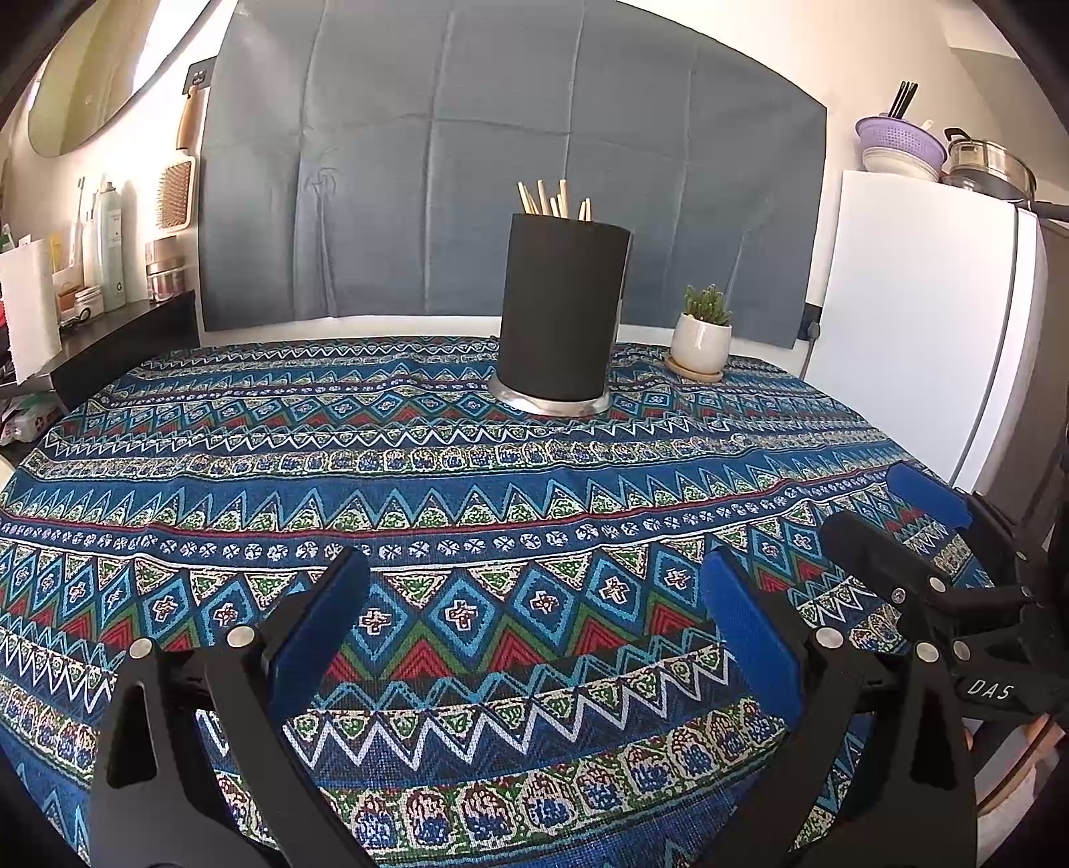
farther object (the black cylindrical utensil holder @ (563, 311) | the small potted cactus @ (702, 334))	The small potted cactus.
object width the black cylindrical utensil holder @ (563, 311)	10cm.
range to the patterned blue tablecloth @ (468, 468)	26cm.
